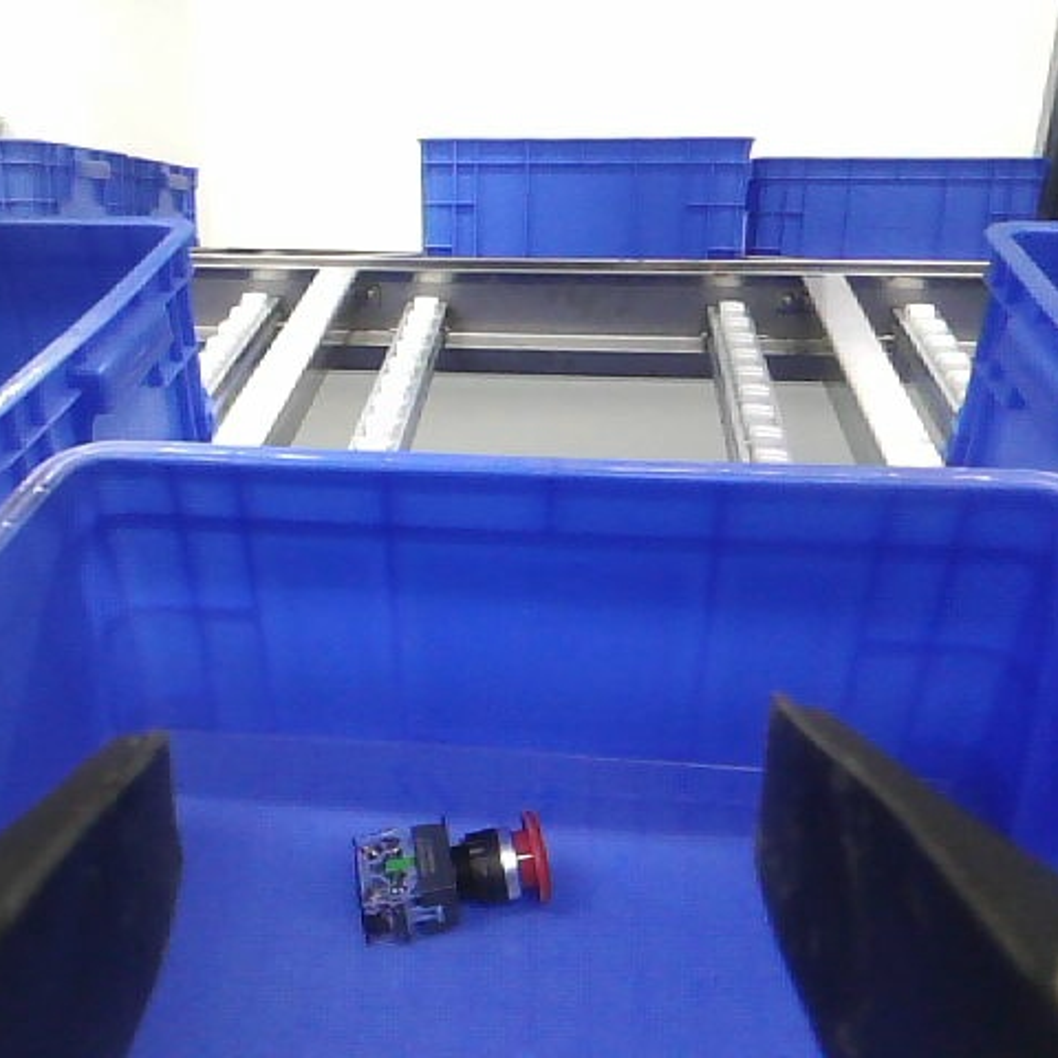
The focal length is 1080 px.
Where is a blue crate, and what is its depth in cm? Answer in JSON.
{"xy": [499, 197], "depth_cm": 134.4}
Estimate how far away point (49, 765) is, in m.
0.442
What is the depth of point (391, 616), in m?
0.481
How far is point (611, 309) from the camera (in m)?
1.044
